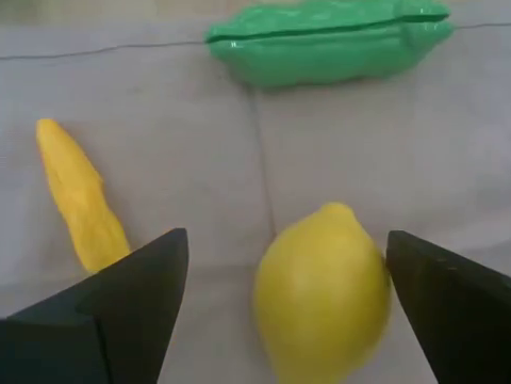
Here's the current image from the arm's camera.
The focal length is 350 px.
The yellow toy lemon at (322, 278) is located 1.4cm from the end effector's fingertips.
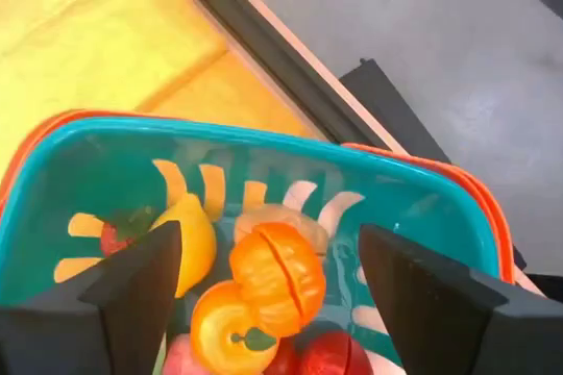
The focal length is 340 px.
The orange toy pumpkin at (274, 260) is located 5.1cm from the end effector's fingertips.
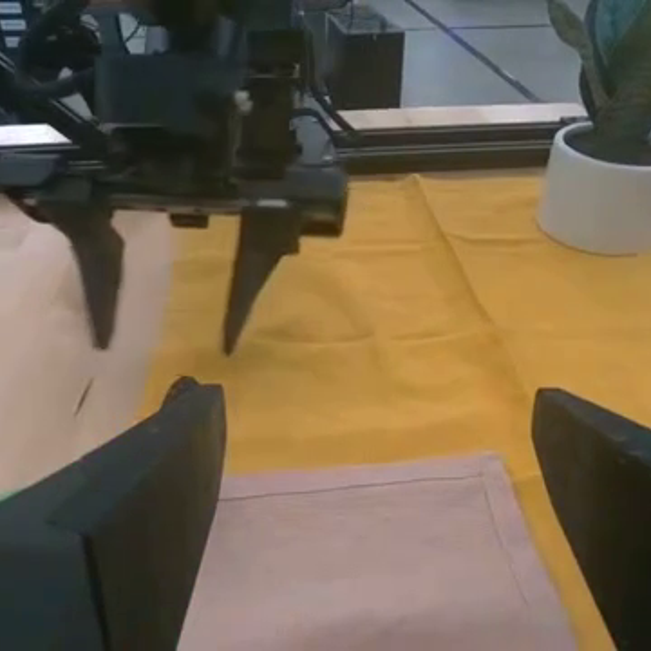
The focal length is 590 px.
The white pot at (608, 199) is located 39.6cm from the end effector's fingertips.
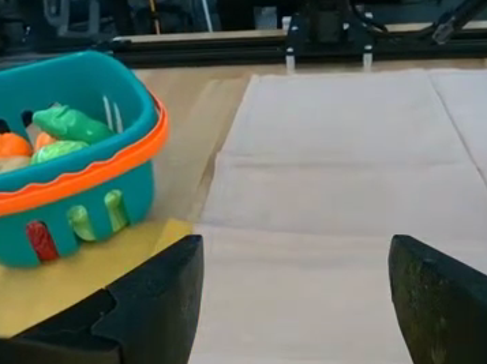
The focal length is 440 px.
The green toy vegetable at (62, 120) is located 31.5cm from the end effector's fingertips.
